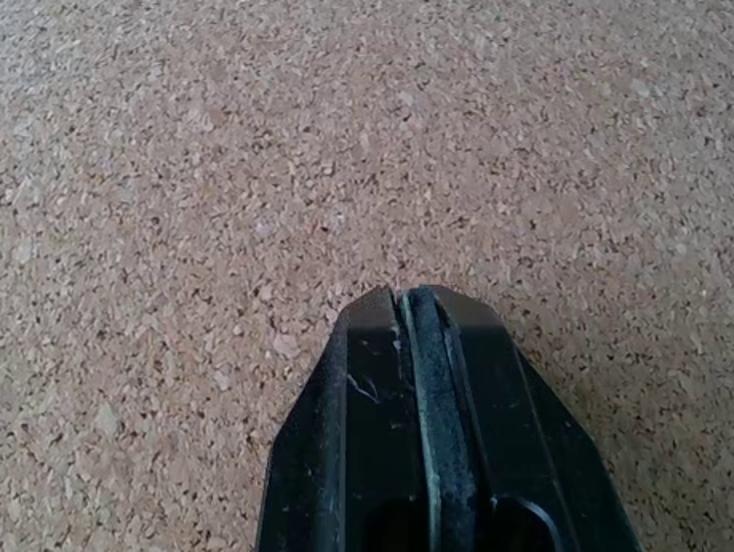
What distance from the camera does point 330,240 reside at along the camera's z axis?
11.9cm

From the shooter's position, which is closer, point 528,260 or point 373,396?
point 373,396

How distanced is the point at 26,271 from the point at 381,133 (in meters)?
0.07

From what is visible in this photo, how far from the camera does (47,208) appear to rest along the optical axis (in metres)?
0.12

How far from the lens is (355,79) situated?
133 mm

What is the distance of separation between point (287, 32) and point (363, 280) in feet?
0.20

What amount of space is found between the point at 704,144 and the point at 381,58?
6.7 cm

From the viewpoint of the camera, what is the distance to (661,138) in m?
0.12

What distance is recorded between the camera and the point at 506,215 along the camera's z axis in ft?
0.39

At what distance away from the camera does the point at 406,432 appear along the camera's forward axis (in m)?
0.06

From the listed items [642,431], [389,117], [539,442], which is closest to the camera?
[539,442]

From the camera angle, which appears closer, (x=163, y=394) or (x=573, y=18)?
(x=163, y=394)

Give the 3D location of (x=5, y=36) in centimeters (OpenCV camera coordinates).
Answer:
(-8.4, -5.6, 14.1)

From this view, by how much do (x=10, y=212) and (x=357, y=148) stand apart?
71 mm

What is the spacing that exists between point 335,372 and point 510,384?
0.02 m

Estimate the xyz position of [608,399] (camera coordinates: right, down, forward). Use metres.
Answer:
(0.040, 0.020, 0.106)

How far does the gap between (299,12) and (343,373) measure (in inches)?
3.93

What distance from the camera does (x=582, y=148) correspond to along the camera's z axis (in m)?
0.12

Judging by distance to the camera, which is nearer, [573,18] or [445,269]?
[445,269]

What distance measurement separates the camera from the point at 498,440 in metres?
0.06

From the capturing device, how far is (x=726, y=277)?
4.46 inches

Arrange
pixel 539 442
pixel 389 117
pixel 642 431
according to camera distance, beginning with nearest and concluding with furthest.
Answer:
1. pixel 539 442
2. pixel 642 431
3. pixel 389 117

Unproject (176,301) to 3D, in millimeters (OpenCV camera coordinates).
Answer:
(-35, 5, 115)
